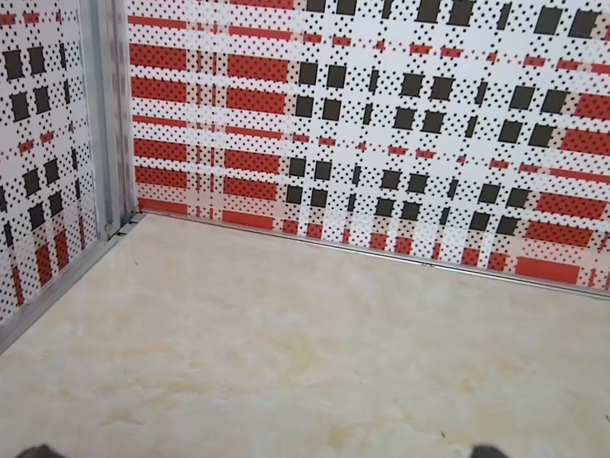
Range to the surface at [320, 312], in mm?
411
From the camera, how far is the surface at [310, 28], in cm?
46.9
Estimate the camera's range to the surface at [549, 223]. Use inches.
21.3
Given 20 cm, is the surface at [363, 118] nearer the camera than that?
no
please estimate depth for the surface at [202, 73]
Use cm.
49.7
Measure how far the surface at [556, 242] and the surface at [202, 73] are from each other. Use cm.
45.6
